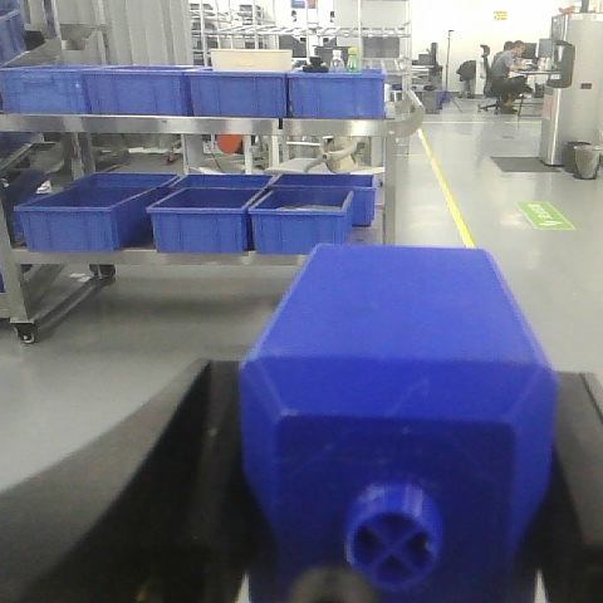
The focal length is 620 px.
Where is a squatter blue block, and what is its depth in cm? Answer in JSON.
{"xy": [398, 382], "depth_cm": 7.9}
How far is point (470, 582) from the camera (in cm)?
8.2
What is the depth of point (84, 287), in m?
2.748
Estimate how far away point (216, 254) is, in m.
2.198
